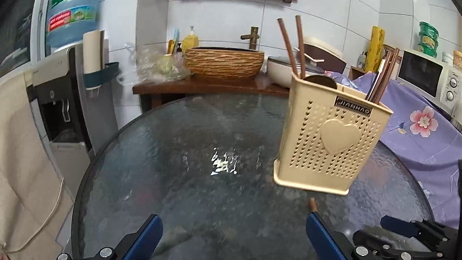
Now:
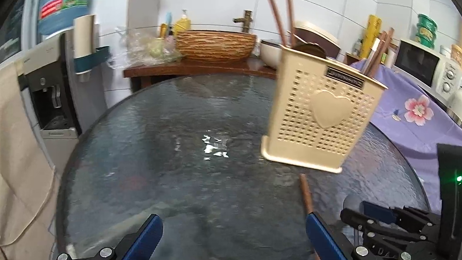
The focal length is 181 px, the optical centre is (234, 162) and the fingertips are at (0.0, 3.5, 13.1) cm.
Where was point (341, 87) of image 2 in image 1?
[349, 116]
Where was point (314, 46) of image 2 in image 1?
[324, 77]
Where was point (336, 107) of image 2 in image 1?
[344, 135]
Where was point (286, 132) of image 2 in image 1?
[297, 159]
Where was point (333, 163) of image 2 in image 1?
[341, 186]
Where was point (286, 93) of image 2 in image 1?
[297, 123]
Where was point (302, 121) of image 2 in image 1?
[312, 148]
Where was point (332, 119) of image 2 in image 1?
[341, 146]
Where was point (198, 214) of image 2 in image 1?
[209, 231]
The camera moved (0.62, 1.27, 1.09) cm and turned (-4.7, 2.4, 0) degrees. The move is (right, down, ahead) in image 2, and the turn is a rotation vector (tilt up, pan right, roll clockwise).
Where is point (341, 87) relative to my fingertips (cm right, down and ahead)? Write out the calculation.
In image 1: (349, 116)
Lens distortion: too large to triangulate
Depth ≈ 16.9 cm
Right of the camera ≈ 12.2 cm
Down from the camera ≈ -8.6 cm
From the fingertips = (right, down, depth) - fingertips = (12.2, -8.6, 16.9) - (0.0, 3.5, 13.1) = (12.2, -12.1, 3.8) cm
Between the fingers? no
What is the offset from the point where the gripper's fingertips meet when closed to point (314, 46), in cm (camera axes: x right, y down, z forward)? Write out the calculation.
In image 1: (324, 77)
Lens distortion: too large to triangulate
Depth ≈ 14.9 cm
Right of the camera ≈ 8.4 cm
Down from the camera ≈ -12.2 cm
From the fingertips = (right, down, depth) - fingertips = (8.4, -12.2, 14.9) - (0.0, 3.5, 13.1) = (8.4, -15.7, 1.8) cm
Between the fingers? no
